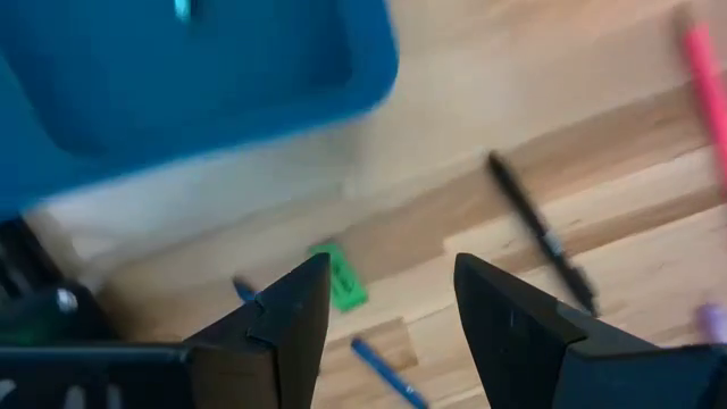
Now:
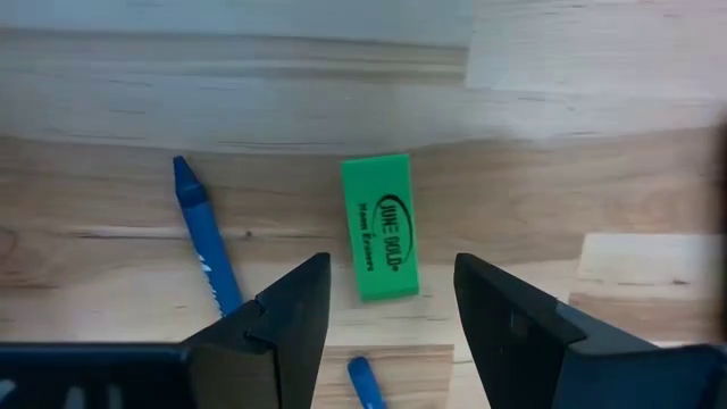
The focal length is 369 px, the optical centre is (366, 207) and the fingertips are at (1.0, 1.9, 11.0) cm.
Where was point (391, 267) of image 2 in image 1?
[347, 292]
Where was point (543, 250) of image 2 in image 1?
[422, 255]
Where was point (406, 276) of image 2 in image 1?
[356, 294]
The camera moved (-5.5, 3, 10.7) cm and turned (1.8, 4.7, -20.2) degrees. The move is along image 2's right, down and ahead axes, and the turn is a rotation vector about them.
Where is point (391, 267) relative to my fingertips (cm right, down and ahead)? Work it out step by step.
In image 1: (347, 292)
Lens distortion: small
With the camera's turn undone = (347, 292) rotated by (-1.8, -4.7, 20.2) degrees = (286, 288)
Parallax in x = 286 - 391 = -105 px
Pixels from centre = 286 - 366 = -80 px
Depth = (focal length * move right - pixels from centre * move ahead) / parallax = (369 * (-5.5) - (-80) * 10.7) / (-105) = (-2029.5 - (-856)) / (-105) = -1173.5 / (-105) = 11.2 cm
Right of the camera = (x - centre x) * depth / focal length = (391 - 366) * 11.2 / 369 = 0.8 cm
Down from the camera = (y - centre y) * depth / focal length = (267 - 207) * 11.2 / 369 = 1.8 cm
From the fingertips = (right, down, depth) - fingertips = (0.8, 1.8, 11.2) - (1.0, 1.9, 11.0) = (-0.2, -0.1, 0.2) cm
Between the fingers? yes
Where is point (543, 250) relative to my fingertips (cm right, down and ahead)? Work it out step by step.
In image 1: (422, 255)
Lens distortion: small
With the camera's turn undone = (422, 255) rotated by (-1.8, -4.7, 20.2) degrees = (370, 277)
Parallax in x = 370 - 543 = -173 px
Pixels from centre = 370 - 366 = 4 px
Depth = (focal length * move right - pixels from centre * move ahead) / parallax = (369 * (-5.5) - 4 * 10.7) / (-173) = (-2029.5 - 42.8) / (-173) = -2072.3 / (-173) = 12.0 cm
Right of the camera = (x - centre x) * depth / focal length = (543 - 366) * 12.0 / 369 = 5.8 cm
Down from the camera = (y - centre y) * depth / focal length = (250 - 207) * 12.0 / 369 = 1.4 cm
From the fingertips = (right, down, depth) - fingertips = (5.8, 1.4, 12.0) - (1.0, 1.9, 11.0) = (4.8, -0.5, 1.0) cm
Between the fingers? maybe
